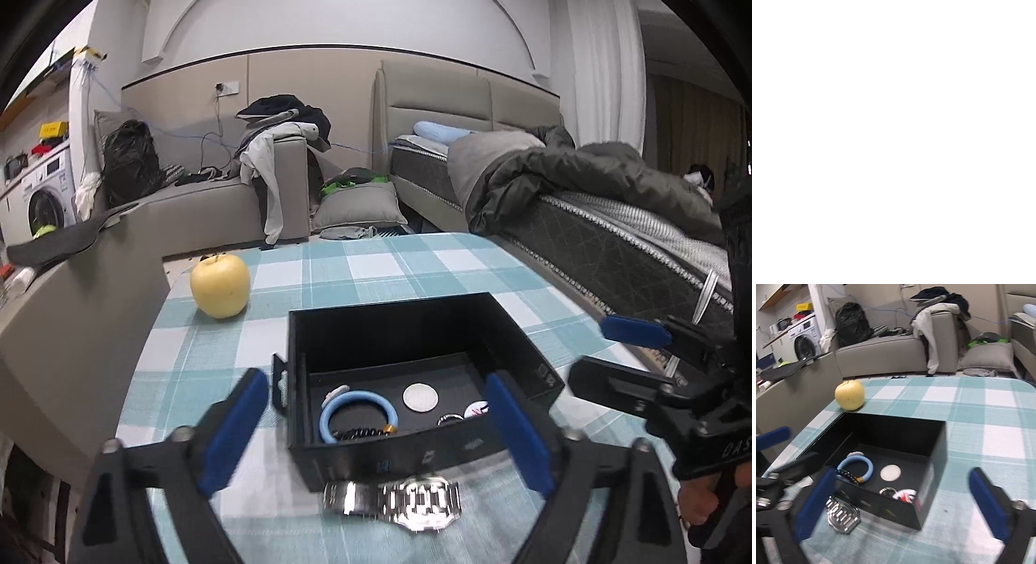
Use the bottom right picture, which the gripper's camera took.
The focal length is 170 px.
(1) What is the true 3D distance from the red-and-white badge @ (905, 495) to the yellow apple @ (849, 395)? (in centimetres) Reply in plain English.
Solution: The 3D distance between the red-and-white badge @ (905, 495) and the yellow apple @ (849, 395) comes to 27.1 cm.
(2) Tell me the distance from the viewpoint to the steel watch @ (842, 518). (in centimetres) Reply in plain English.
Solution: The depth of the steel watch @ (842, 518) is 18.9 cm.
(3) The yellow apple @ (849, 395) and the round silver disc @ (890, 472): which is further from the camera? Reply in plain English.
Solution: Out of the yellow apple @ (849, 395) and the round silver disc @ (890, 472), the one further from the camera is the yellow apple.
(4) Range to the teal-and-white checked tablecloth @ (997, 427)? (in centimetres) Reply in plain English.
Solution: The range from the camera to the teal-and-white checked tablecloth @ (997, 427) is 27.7 cm.
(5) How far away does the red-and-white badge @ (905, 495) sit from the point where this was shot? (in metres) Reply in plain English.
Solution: In camera coordinates, the red-and-white badge @ (905, 495) has a depth of 0.211 m.
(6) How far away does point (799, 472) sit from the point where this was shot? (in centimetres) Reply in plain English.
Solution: Point (799, 472) lies at roughly 11.9 cm from the camera.
